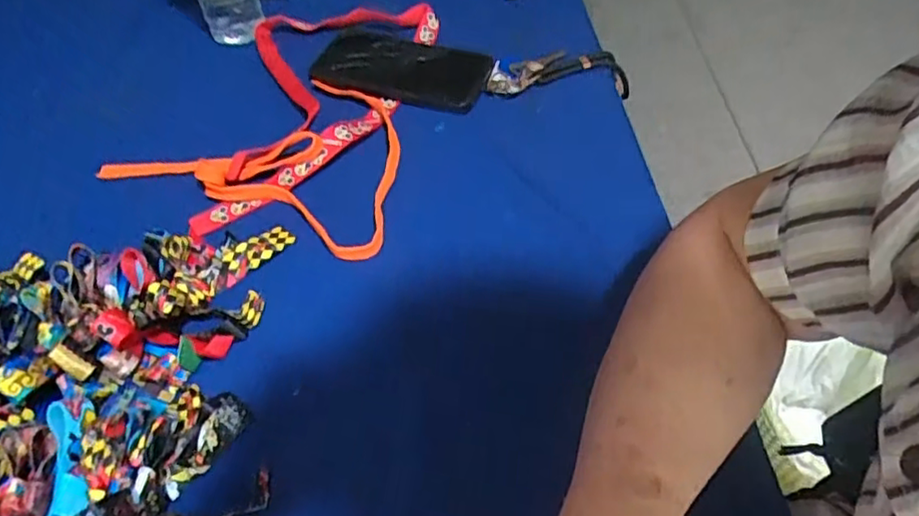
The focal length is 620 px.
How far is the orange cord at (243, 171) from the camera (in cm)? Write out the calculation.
Opposite edges: (103, 165), (374, 256)
True size ≈ 24.0 cm
Size in the image = √((374 − 103)² + (256 − 165)²) = 286 px
Depth = focal length × true size / size in the image = 620 × 24.0 / 286 = 52.0 cm
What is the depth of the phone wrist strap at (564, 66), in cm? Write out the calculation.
Opposite edges: (487, 78), (628, 81)
True size ≈ 13.4 cm
Size in the image = √((628 − 487)² + (81 − 78)²) = 141 px
Depth = focal length × true size / size in the image = 620 × 13.4 / 141 = 58.9 cm
